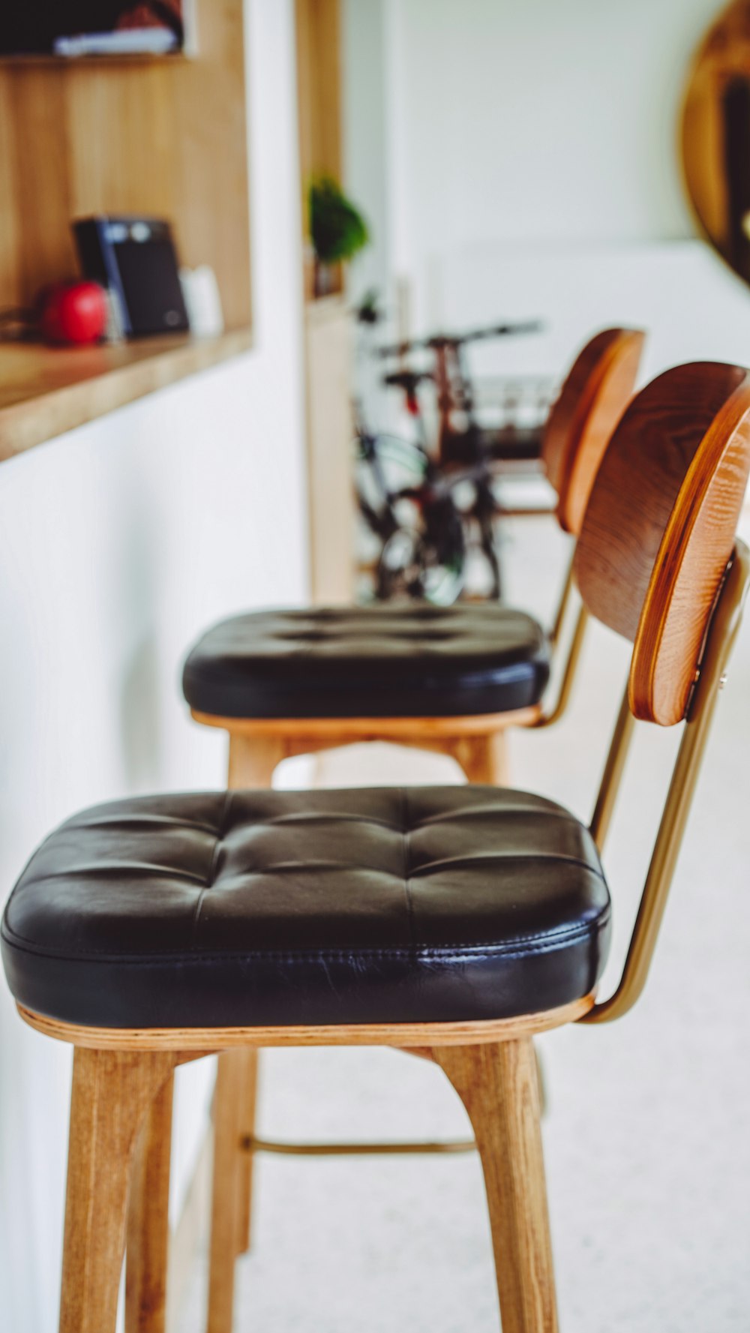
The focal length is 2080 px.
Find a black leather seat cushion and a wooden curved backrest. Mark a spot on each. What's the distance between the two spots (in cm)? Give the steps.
Black leather seat cushion: pixel (369, 663), depth ≈ 216.1 cm
Wooden curved backrest: pixel (588, 418), depth ≈ 226.3 cm
Gap in the image plane ≈ 35.6 cm
Depth gap = 226.3 - 216.1 = 10.2 cm
Distance = sqrt(gap in the image plane^2 + depth gap^2) = sqrt(35.6^2 + 10.2^2) = 37.0 cm
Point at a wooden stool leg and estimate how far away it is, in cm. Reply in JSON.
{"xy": [244, 1145], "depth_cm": 225.6}
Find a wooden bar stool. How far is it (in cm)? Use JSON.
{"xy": [392, 698], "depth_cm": 214.5}
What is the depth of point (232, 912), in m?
1.609
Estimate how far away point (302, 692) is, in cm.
213.2
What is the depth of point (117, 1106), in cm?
163.1
